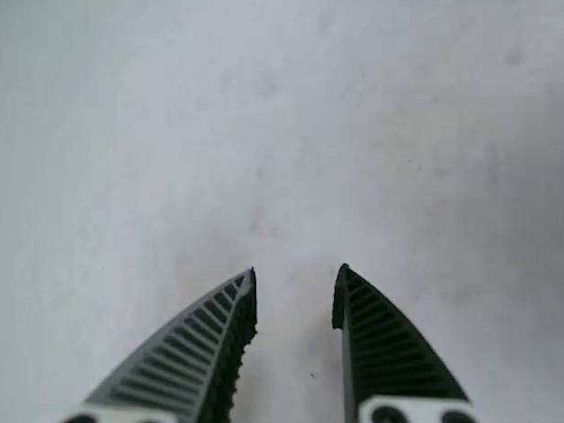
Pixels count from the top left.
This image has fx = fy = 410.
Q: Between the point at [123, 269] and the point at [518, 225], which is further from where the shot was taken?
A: The point at [123, 269].
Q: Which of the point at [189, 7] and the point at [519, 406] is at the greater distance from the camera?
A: Farther: the point at [189, 7]
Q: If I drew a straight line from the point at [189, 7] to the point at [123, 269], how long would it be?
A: Roughly 14.0 cm.
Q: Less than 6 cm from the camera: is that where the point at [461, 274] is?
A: No
